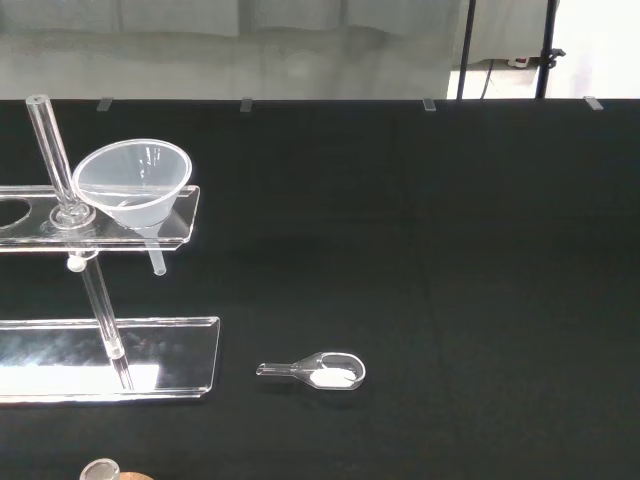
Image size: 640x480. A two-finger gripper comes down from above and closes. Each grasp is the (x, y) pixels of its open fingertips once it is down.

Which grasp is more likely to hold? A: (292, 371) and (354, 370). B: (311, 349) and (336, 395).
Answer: B

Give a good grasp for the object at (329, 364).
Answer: [[313, 346], [347, 398]]

